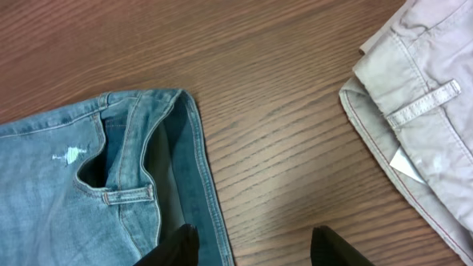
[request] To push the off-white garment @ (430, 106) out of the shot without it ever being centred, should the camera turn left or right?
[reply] left
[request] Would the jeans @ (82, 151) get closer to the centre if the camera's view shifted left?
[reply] yes
